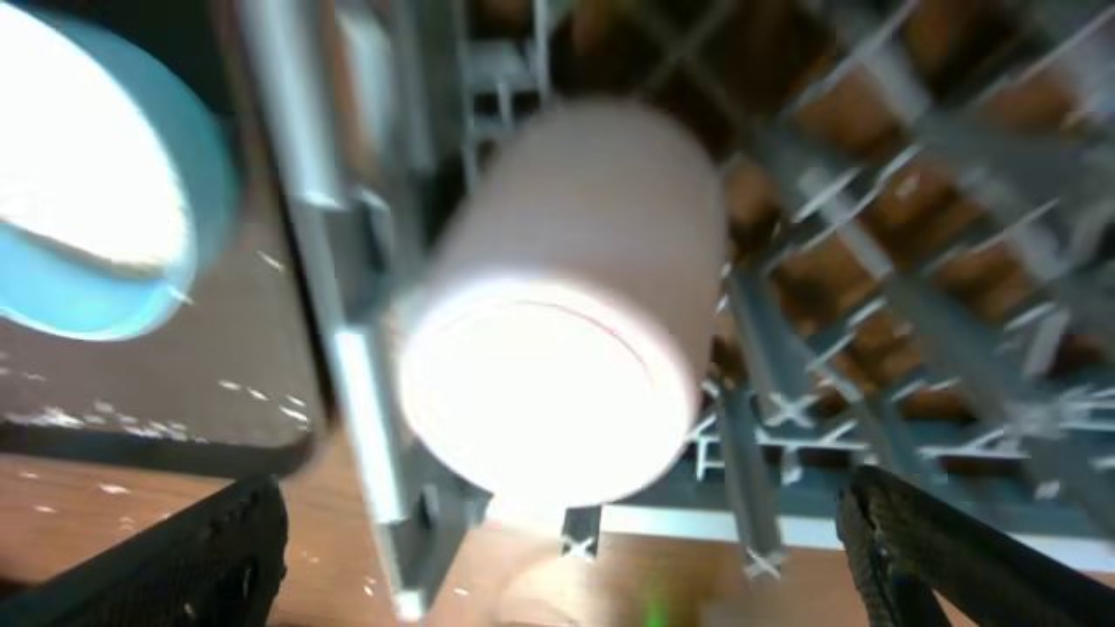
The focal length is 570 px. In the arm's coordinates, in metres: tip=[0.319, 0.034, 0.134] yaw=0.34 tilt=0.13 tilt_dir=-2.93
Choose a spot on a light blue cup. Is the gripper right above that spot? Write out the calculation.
Light blue cup: pixel (63, 296)
Spot straight below the gripper: (560, 464)
Error right in the picture ≈ -0.219 m
Error up in the picture ≈ -0.019 m, ignoring height (the point only appears above the landing spot because of the viewpoint)
Picture right, in the arm's axes = (cos(yaw), sin(yaw)) = (cos(0.34), sin(0.34)) = (0.943, 0.333)
Picture up, in the arm's axes = (-sin(yaw), cos(yaw)) = (-0.333, 0.943)
Move = error right · picture right + error up · picture up = -0.219 · (0.943, 0.333) + (-0.019) · (-0.333, 0.943) = (-0.200, -0.091) m
Goal = tip + move = (0.319, 0.034) + (-0.200, -0.091) = (0.119, -0.057) m
Length of the move = √((-0.200)² + (-0.091)²) = 0.220 m
Lined up (within 0.02 m)? 0.220 ≥ 0.02, so no
